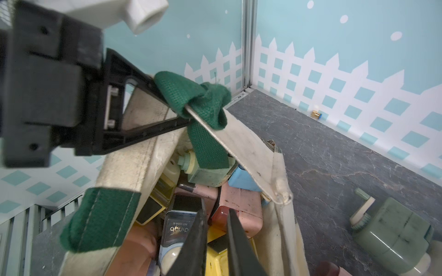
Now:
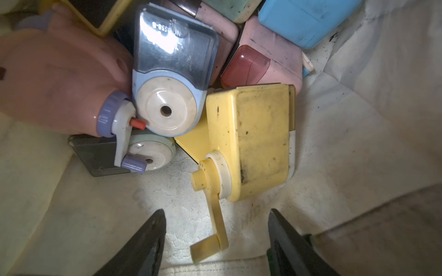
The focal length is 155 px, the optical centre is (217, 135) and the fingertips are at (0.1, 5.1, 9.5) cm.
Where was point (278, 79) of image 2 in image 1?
[245, 224]
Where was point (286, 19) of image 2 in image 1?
[244, 184]
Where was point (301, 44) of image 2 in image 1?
[257, 190]
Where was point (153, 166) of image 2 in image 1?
out of view
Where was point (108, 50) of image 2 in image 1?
[147, 235]
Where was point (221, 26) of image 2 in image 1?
[207, 194]
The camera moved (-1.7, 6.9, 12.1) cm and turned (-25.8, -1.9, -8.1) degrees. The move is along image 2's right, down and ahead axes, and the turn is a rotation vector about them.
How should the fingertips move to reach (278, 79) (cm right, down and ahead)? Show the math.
Match in image 1: (245, 224)
Lens distortion: small, but non-square pixels can throw off triangulation
Depth by eye ~ 16.0 cm
Right of the camera ~ 6.3 cm
Down from the camera ~ -5.3 cm
From the fingertips = (right, down, depth) - fingertips = (6.3, -5.3, 16.0) - (0.1, 5.1, 9.5) = (6.2, -10.4, 6.5) cm
Is that point where the fingertips would close? no
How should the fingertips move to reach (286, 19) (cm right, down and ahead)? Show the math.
Match in image 1: (244, 184)
Lens distortion: small, but non-square pixels can throw off triangulation
Depth by eye ~ 15.4 cm
Right of the camera ~ 6.9 cm
Down from the camera ~ -10.7 cm
From the fingertips = (right, down, depth) - fingertips = (6.9, -10.7, 15.4) - (0.1, 5.1, 9.5) = (6.8, -15.8, 5.9) cm
Is that point where the fingertips would close? no
